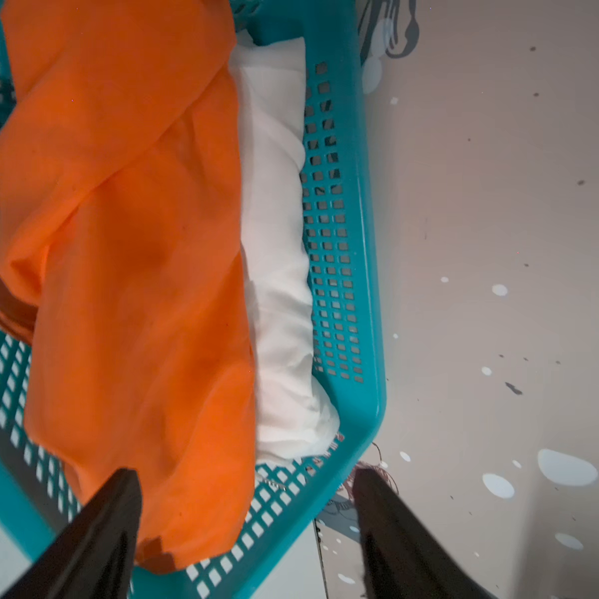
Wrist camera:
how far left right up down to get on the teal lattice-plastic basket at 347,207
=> Go 7.0 cm right and 3.0 cm up.
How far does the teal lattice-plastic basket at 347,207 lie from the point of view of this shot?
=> 24.4 cm, roughly.
